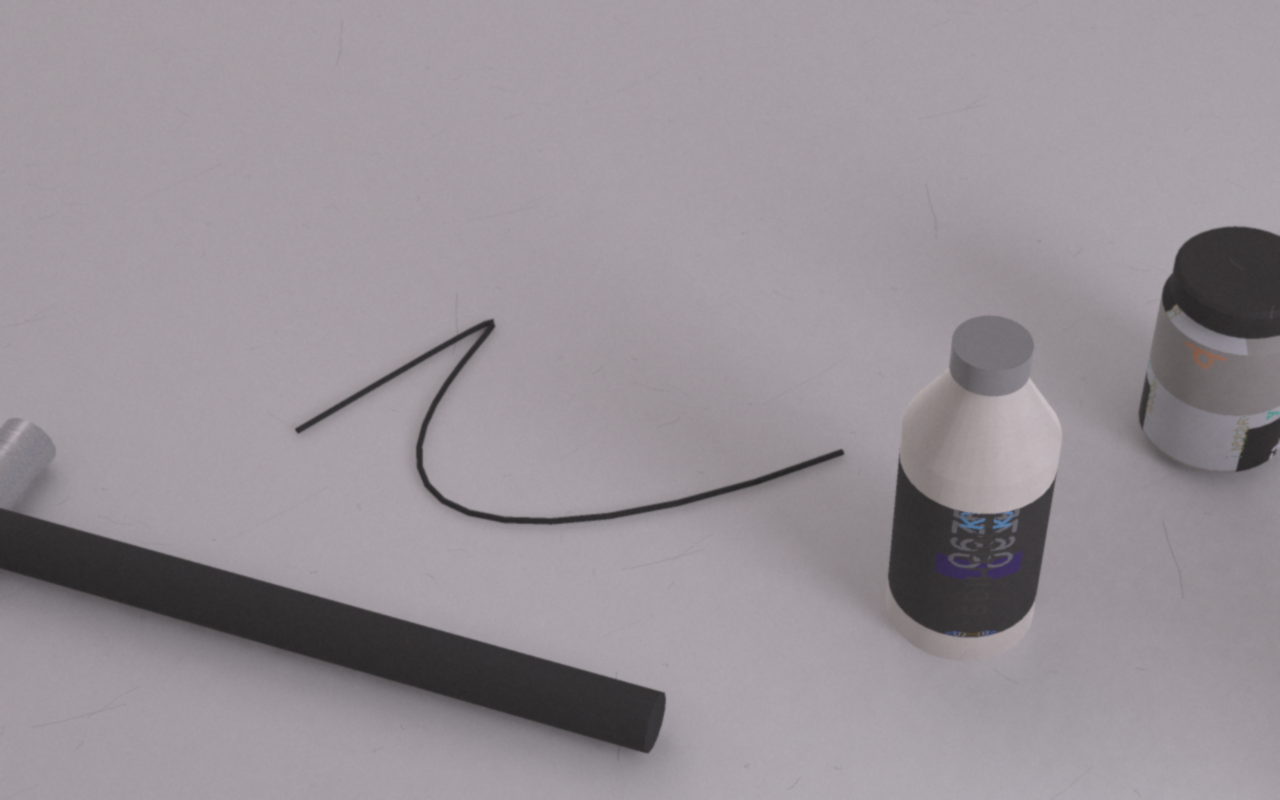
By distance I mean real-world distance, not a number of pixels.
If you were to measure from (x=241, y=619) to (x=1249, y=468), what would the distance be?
0.436m

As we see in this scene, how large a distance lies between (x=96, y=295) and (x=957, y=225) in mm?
425

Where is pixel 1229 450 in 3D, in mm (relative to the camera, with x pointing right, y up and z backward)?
(254, -22, -922)

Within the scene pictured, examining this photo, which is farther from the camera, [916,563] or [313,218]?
[313,218]

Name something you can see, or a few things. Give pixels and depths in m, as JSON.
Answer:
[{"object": "bottle", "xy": [973, 498], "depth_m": 0.801}]

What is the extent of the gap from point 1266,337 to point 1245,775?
0.181 m

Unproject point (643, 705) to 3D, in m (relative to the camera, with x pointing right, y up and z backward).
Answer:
(0.001, -0.118, -0.822)

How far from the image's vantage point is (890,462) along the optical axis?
0.948 m

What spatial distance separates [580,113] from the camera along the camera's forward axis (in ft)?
3.735

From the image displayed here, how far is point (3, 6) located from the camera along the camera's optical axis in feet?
4.012

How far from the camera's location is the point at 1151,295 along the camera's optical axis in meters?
1.025

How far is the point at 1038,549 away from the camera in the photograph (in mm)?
838

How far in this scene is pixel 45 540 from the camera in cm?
89.1

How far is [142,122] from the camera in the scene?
1.141m

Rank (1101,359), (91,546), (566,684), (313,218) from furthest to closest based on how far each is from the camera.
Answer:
(313,218), (1101,359), (91,546), (566,684)

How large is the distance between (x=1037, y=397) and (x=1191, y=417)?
0.471ft

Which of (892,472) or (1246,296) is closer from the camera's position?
(1246,296)

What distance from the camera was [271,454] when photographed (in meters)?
0.960
